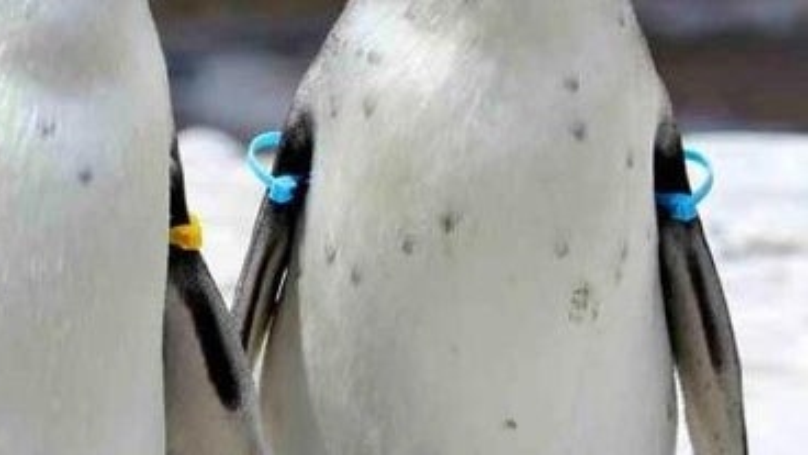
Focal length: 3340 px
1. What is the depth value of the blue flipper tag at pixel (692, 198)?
68.9 inches
